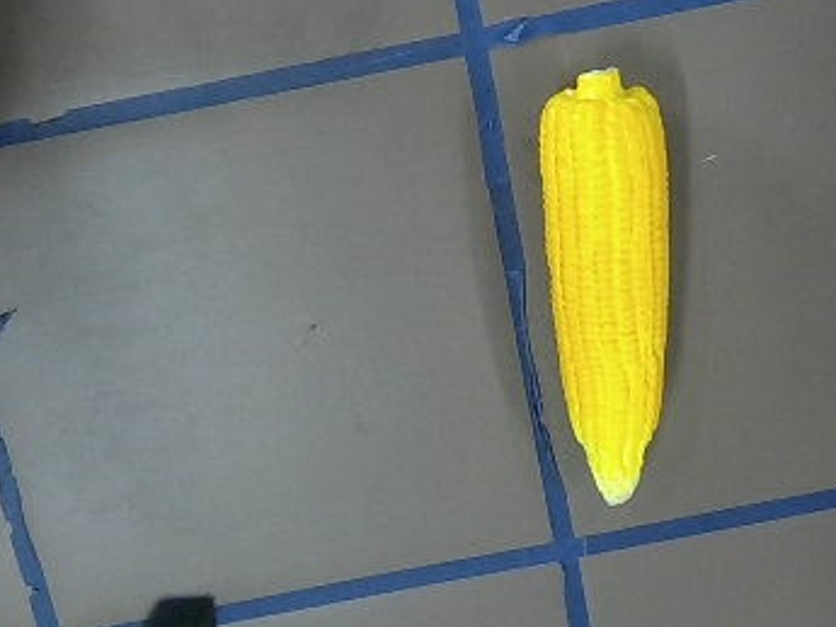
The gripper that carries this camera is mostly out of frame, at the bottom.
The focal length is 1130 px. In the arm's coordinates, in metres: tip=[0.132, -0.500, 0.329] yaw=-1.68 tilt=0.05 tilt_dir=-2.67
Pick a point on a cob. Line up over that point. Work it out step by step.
Cob: pixel (602, 134)
Going straight down, the gripper lands at: (481, 231)
Error right in the image ~ 0.047 m
Error up in the image ~ 0.045 m
Image right, in the arm's axes = (cos(yaw), sin(yaw)) = (cos(-1.68), sin(-1.68)) = (-0.109, -0.994)
Image up, in the arm's axes = (-sin(yaw), cos(yaw)) = (0.994, -0.109)
Move = error right * image right + error up * image up = 0.047 * (-0.109, -0.994) + 0.045 * (0.994, -0.109) = (0.040, -0.052) m
Goal = tip + move = (0.132, -0.500) + (0.040, -0.052) = (0.172, -0.552) m
Distance to move = sqrt(0.040**2 + (-0.052)**2) = 0.066 m
Lined up before the move (within 0.02 m)? 0.066 >= 0.02, so no
